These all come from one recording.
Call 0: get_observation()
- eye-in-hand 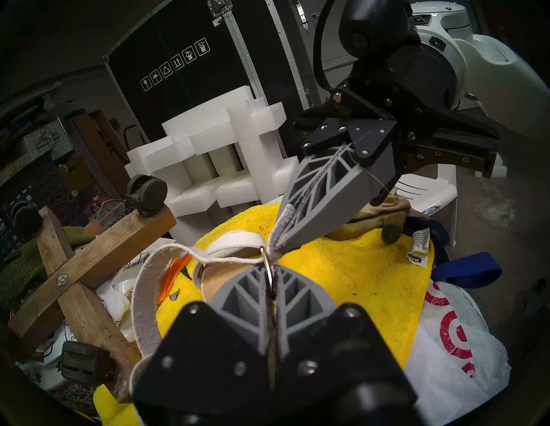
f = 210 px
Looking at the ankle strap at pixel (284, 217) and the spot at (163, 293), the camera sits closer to the ankle strap at pixel (284, 217).
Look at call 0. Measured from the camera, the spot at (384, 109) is 118 millimetres away.
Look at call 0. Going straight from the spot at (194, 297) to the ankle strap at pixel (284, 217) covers 197 millimetres.
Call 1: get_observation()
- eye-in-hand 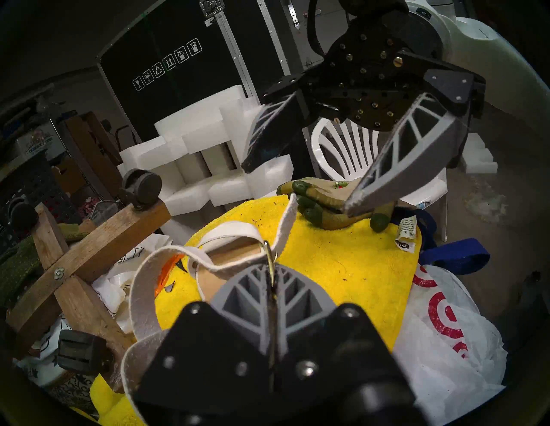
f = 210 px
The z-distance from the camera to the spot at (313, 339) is 64 millimetres.
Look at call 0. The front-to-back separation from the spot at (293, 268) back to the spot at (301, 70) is 750 millimetres.
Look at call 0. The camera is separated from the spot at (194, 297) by 248 millimetres.
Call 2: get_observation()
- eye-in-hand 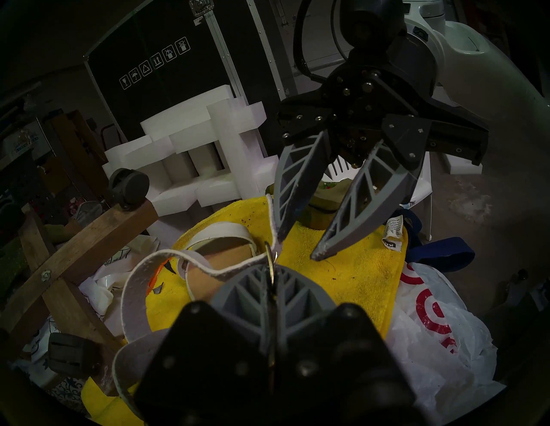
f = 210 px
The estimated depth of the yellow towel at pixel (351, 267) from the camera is 211 millimetres.
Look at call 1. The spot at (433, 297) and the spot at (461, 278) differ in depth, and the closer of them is the spot at (433, 297).
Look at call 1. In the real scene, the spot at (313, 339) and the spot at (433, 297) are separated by 152 millimetres, point to point.
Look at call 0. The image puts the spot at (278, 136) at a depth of 1042 millimetres.
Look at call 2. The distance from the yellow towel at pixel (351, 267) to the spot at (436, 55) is 222 millimetres.
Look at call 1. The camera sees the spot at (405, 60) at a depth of 106 millimetres.
